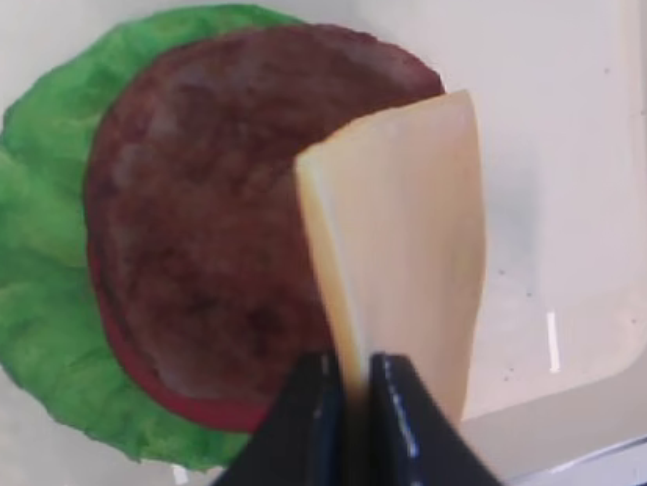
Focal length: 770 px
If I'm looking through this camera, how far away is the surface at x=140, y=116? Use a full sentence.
The surface at x=140, y=116 appears at a camera distance of 6.3 inches.
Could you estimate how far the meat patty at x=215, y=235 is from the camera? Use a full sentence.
The distance between the lens and the meat patty at x=215, y=235 is 6.6 inches.
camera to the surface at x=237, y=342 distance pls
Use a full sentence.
Seen from the camera, the surface at x=237, y=342 lies at a depth of 6.9 inches.
